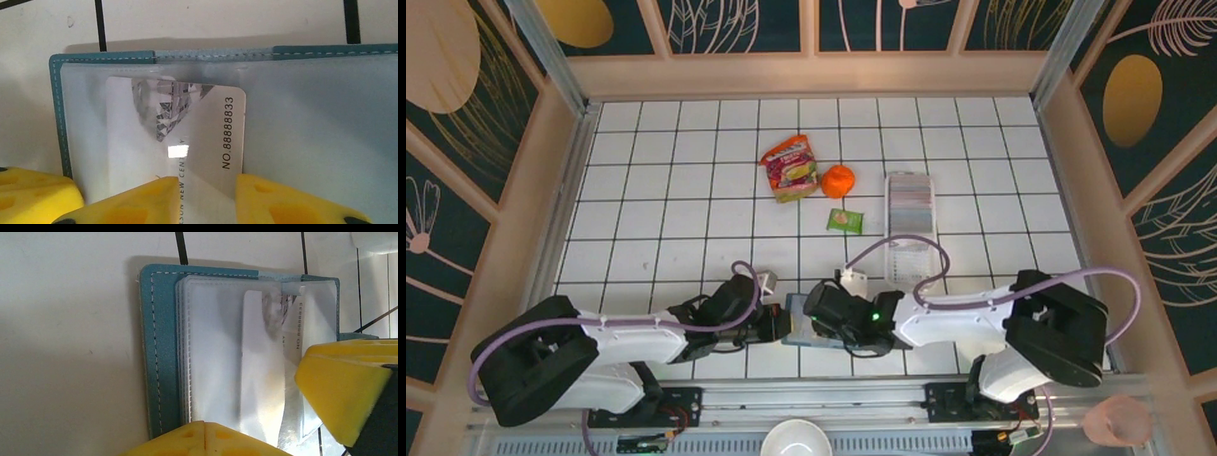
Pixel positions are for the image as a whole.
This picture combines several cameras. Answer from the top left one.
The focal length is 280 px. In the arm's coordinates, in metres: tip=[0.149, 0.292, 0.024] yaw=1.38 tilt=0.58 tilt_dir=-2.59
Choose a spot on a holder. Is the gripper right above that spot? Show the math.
Holder: pixel (101, 60)
Where the gripper would land: (212, 185)
Error right in the image ≈ -0.054 m
Error up in the image ≈ 0.046 m
Image right, in the arm's axes = (cos(yaw), sin(yaw)) = (cos(1.38), sin(1.38)) = (0.190, 0.982)
Image up, in the arm's axes = (-sin(yaw), cos(yaw)) = (-0.982, 0.190)
Move = error right × image right + error up × image up = -0.054 × (0.190, 0.982) + 0.046 × (-0.982, 0.190) = (-0.055, -0.044) m
Target = tip + move = (0.149, 0.292) + (-0.055, -0.044) = (0.094, 0.248) m
Length of the move = √((-0.055)² + (-0.044)²) = 0.070 m
Lined up (within 0.02 m)? 0.070 ≥ 0.02, so no
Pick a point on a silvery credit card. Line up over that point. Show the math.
Silvery credit card: pixel (186, 120)
Where the gripper would land: (212, 185)
Error right in the image ≈ -0.008 m
Error up in the image ≈ 0.023 m
Image right, in the arm's axes = (cos(yaw), sin(yaw)) = (cos(1.38), sin(1.38)) = (0.190, 0.982)
Image up, in the arm's axes = (-sin(yaw), cos(yaw)) = (-0.982, 0.190)
Move = error right × image right + error up × image up = -0.008 × (0.190, 0.982) + 0.023 × (-0.982, 0.190) = (-0.024, -0.003) m
Target = tip + move = (0.149, 0.292) + (-0.024, -0.003) = (0.125, 0.289) m
Length of the move = √((-0.024)² + (-0.003)²) = 0.024 m
Lined up to begin with (within 0.02 m)? 0.024 ≥ 0.02, so no
